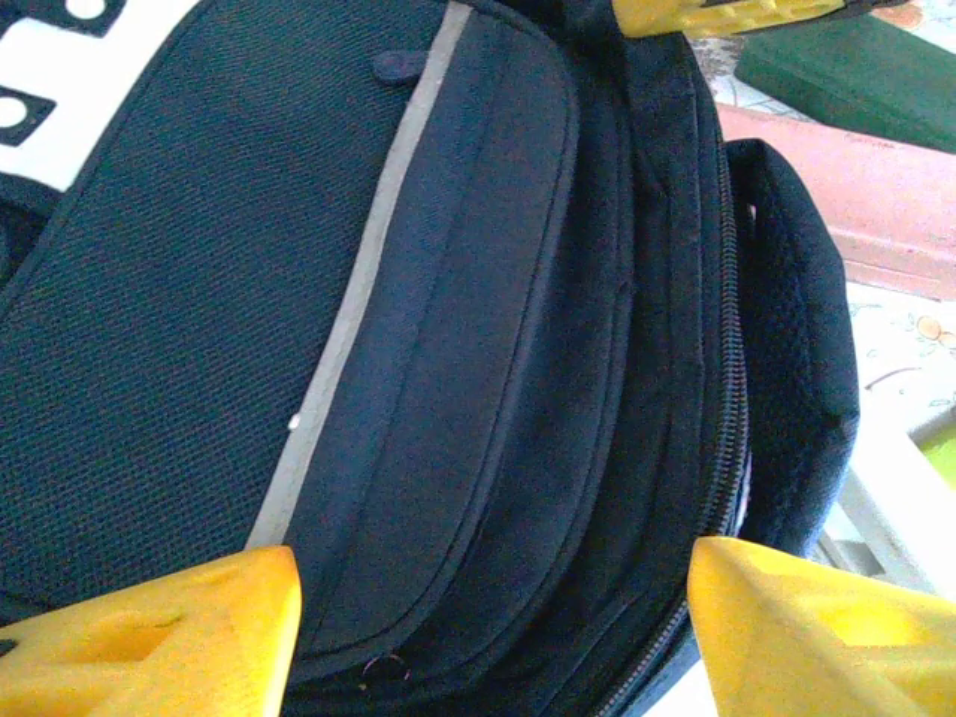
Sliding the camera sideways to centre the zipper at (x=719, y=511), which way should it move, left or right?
right

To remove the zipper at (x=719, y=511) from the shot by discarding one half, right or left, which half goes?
right

